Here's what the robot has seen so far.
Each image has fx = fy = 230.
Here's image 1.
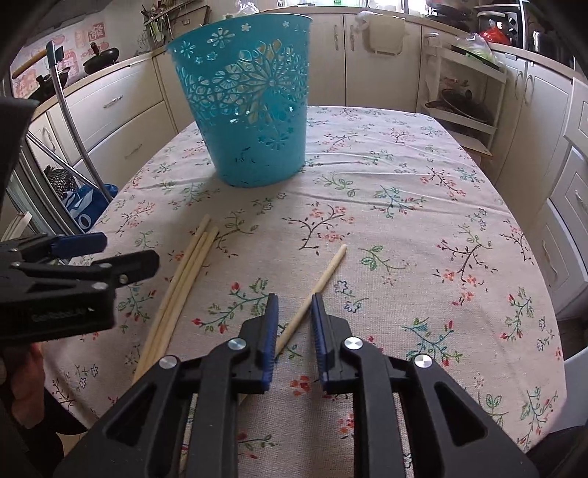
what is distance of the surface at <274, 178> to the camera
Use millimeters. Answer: Approximately 214 mm.
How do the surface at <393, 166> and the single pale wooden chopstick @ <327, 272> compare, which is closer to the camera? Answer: That's the single pale wooden chopstick @ <327, 272>.
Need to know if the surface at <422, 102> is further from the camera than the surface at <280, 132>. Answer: Yes
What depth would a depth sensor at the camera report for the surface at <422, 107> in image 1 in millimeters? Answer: Around 840 mm.
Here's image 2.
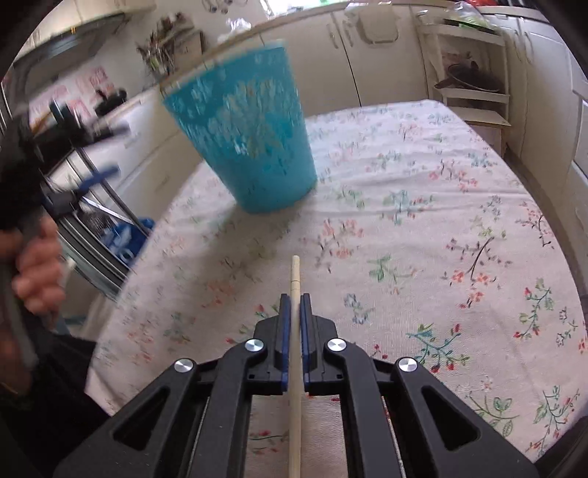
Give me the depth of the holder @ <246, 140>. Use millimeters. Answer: Depth: 174 mm.
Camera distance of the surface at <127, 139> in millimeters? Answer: The surface at <127, 139> sits about 885 mm away.
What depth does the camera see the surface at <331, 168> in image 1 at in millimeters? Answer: I'd say 227 mm.
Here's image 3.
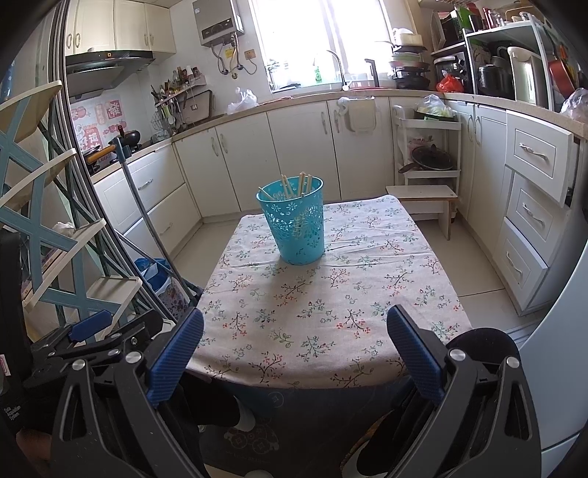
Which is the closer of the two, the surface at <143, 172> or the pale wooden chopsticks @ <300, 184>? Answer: The closer one is the pale wooden chopsticks @ <300, 184>.
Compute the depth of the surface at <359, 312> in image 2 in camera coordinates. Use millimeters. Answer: I'd say 140 mm.
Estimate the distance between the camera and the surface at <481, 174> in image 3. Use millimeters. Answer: It's roughly 784 mm from the lens.
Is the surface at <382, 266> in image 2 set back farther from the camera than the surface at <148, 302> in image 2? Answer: No
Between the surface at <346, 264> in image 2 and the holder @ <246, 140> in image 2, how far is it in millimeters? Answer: 131 mm or so.
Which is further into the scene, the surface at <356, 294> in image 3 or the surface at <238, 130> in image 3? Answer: The surface at <238, 130> in image 3, I'd say.
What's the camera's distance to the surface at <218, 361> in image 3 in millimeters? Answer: 320 mm, roughly.
